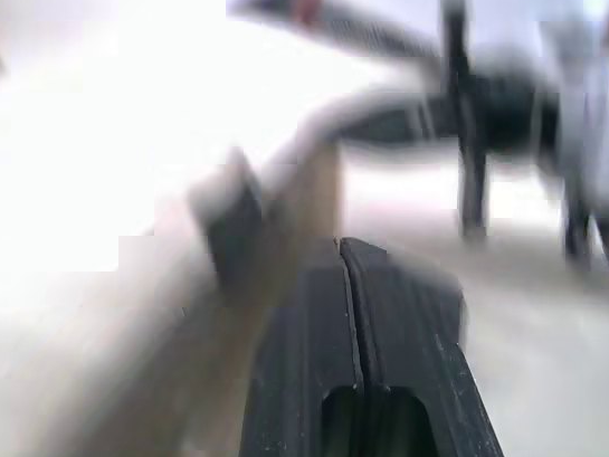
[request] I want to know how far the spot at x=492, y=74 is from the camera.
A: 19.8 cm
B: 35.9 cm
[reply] A: 19.8 cm
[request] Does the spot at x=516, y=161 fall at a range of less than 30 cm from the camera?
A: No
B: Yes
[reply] B: Yes
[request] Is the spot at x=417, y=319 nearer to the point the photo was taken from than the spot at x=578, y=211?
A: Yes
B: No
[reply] A: Yes
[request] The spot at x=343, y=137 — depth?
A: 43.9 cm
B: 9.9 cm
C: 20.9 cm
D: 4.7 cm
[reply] C: 20.9 cm
